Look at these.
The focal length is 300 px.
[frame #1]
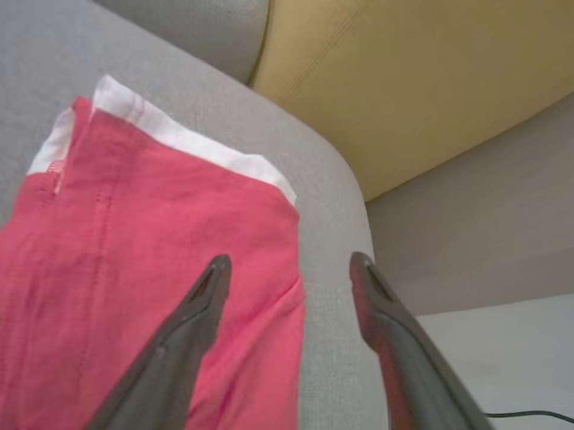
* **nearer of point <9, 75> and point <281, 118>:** Point <9, 75>
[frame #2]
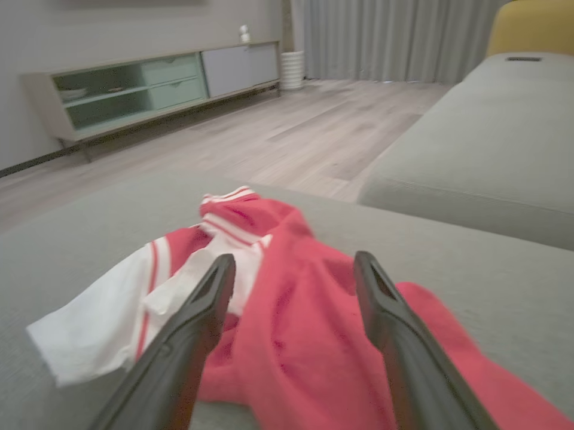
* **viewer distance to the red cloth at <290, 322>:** 147 mm
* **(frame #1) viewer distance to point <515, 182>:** 388 mm
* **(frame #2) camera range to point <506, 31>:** 2099 mm
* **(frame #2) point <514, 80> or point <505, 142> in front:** Point <505, 142>
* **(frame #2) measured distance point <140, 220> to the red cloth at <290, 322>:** 303 mm
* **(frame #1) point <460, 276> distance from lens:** 417 mm
